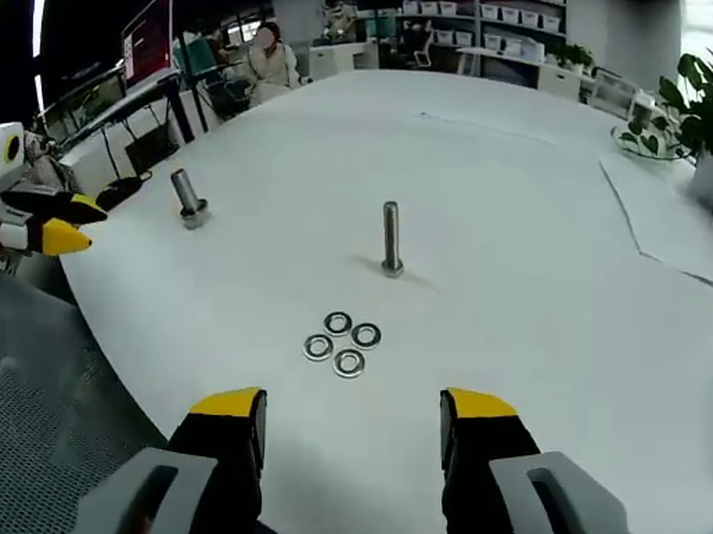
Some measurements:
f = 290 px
Q: How far from the slim upright threaded steel stud near (393,241) is the round desk near (530,183)? Reply in plain English.
A: ~0.230 meters
Q: Depth to point (172,376), please. Reply in plain English.
A: The depth is 0.173 meters.
Q: Does the round desk near (530,183) fall at a range of less than 0.6 meters from the camera?
A: yes
